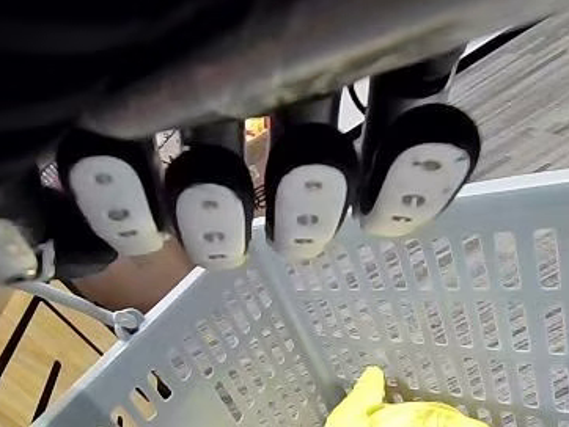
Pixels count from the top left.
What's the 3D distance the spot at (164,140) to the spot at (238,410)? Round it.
Approx. 25cm
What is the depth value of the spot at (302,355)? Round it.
Approx. 34cm
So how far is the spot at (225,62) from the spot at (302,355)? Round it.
Approx. 30cm
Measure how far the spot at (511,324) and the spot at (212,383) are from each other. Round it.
Approx. 16cm
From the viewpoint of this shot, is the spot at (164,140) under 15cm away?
Yes
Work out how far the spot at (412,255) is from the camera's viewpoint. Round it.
Approx. 26cm
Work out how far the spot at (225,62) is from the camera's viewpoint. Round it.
Approx. 6cm
